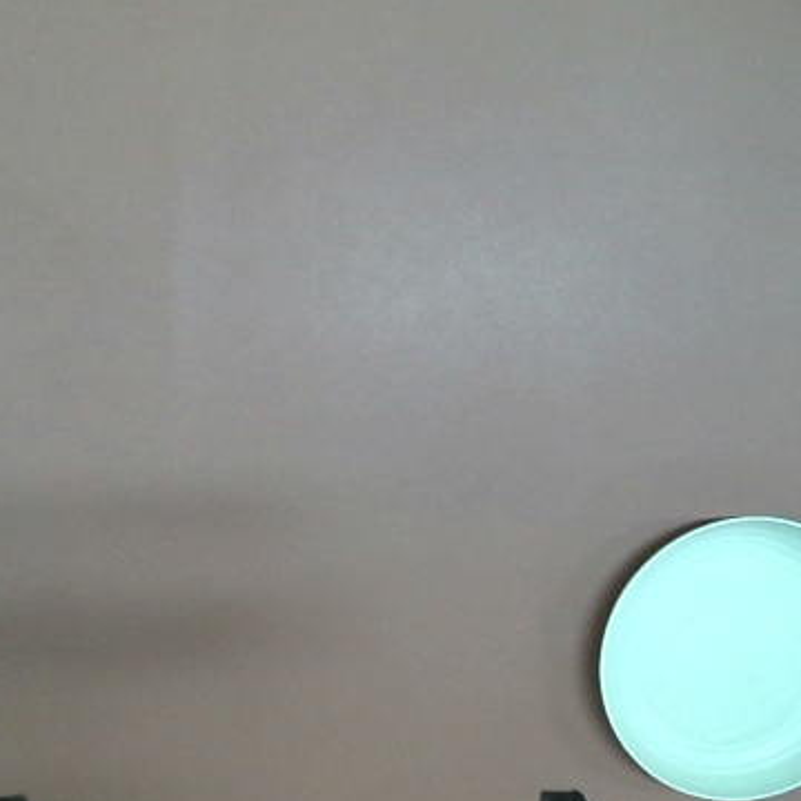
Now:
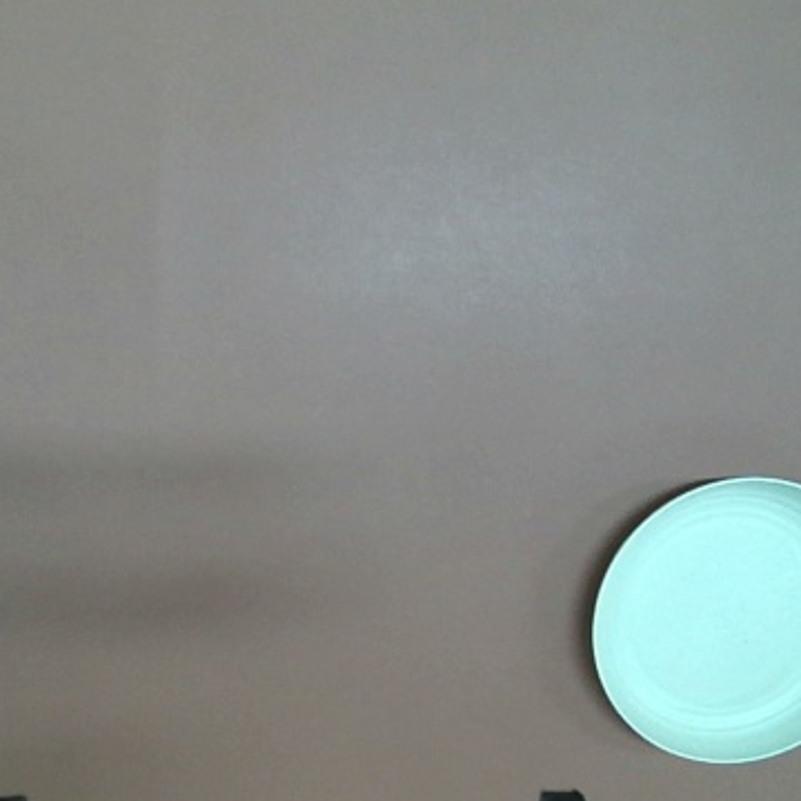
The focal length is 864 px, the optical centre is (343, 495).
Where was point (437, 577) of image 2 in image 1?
[445, 615]
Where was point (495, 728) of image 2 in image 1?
[503, 766]
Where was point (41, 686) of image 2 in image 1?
[53, 724]
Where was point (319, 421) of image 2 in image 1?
[329, 462]
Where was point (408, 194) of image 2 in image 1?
[416, 243]
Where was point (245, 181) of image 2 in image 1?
[259, 230]
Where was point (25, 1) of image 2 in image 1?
[49, 60]
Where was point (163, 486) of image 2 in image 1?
[176, 525]
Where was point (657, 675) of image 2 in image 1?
[664, 712]
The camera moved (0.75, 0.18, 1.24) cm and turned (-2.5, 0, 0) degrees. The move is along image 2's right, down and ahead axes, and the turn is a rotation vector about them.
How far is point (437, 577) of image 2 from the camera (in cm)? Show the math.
In image 1: (445, 615)
Lens distortion: small
Corrected for the turn = (445, 615) rotated by (2.5, 0, 0) degrees = (444, 577)
Shift in x = 444 - 437 = 7 px, too small to triangulate
Depth by eye ≈ 64.9 cm
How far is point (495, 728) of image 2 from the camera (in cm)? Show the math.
In image 1: (503, 766)
Lens distortion: small
Corrected for the turn = (503, 766) rotated by (2.5, 0, 0) degrees = (501, 725)
Shift in x = 501 - 495 = 6 px, too small to triangulate
Depth by eye ≈ 67.5 cm
